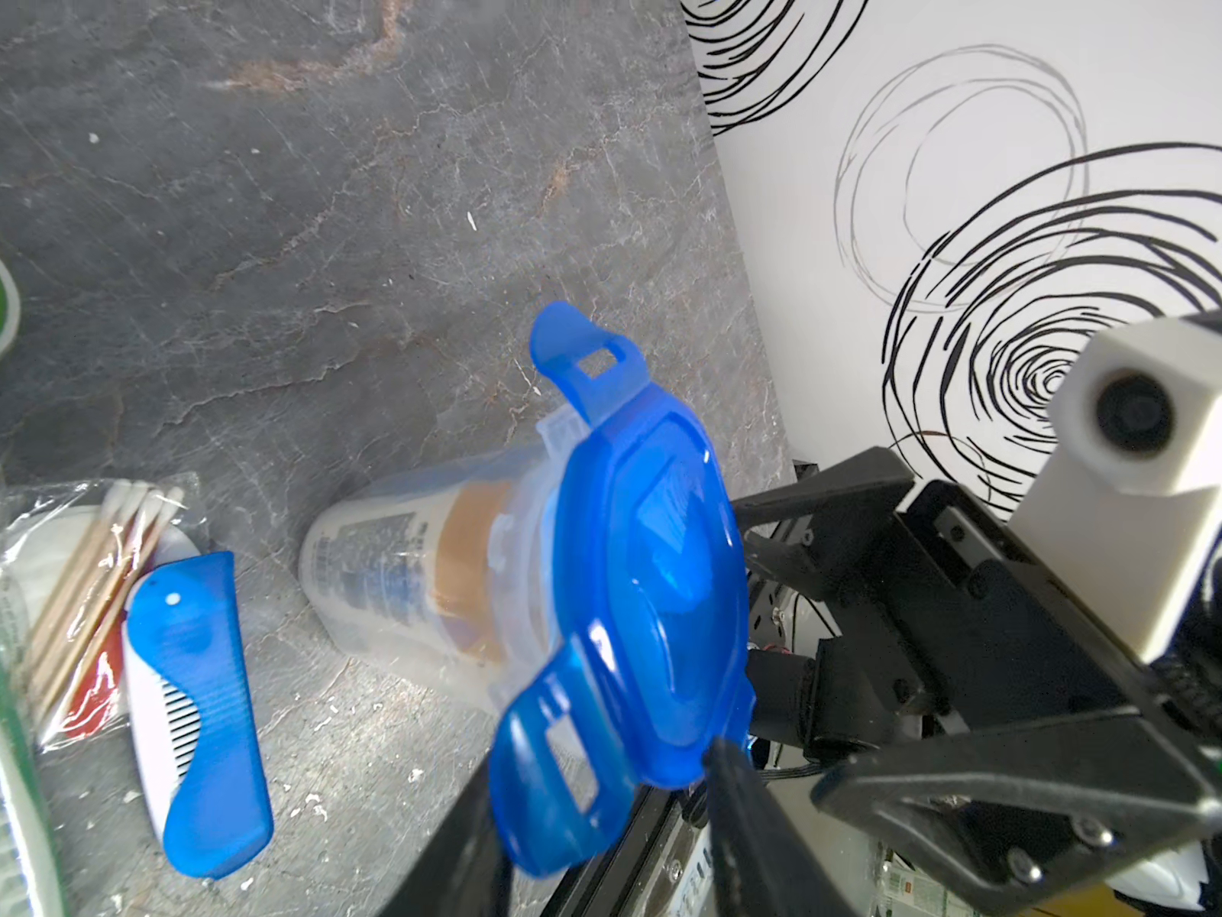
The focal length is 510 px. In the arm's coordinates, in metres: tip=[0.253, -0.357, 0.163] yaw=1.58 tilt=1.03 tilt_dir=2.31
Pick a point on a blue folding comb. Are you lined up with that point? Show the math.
Blue folding comb: at (198, 713)
Going straight down, the gripper lands at: (289, 648)
Error right in the image ≈ -0.028 m
Error up in the image ≈ -0.013 m
Image right, in the arm's axes = (cos(yaw), sin(yaw)) = (cos(1.58), sin(1.58)) = (-0.009, 1.000)
Image up, in the arm's axes = (-sin(yaw), cos(yaw)) = (-1.000, -0.009)
Move = error right · image right + error up · image up = -0.028 · (-0.009, 1.000) + (-0.013) · (-1.000, -0.009) = (0.013, -0.028) m
Target = tip + move = (0.253, -0.357) + (0.013, -0.028) = (0.266, -0.385) m
Distance to move = √(0.013² + (-0.028)²) = 0.031 m
Lined up (within 0.02 m)? 0.031 ≥ 0.02, so no
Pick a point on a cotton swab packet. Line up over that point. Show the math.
Cotton swab packet: at (95, 555)
Going straight down, the gripper lands at: (289, 648)
Error right in the image ≈ -0.055 m
Error up in the image ≈ 0.034 m
Image right, in the arm's axes = (cos(yaw), sin(yaw)) = (cos(1.58), sin(1.58)) = (-0.009, 1.000)
Image up, in the arm's axes = (-sin(yaw), cos(yaw)) = (-1.000, -0.009)
Move = error right · image right + error up · image up = -0.055 · (-0.009, 1.000) + 0.034 · (-1.000, -0.009) = (-0.034, -0.055) m
Target = tip + move = (0.253, -0.357) + (-0.034, -0.055) = (0.219, -0.412) m
Distance to move = √((-0.034)² + (-0.055)²) = 0.065 m
Already lined up (within 0.02 m)? 0.065 ≥ 0.02, so no
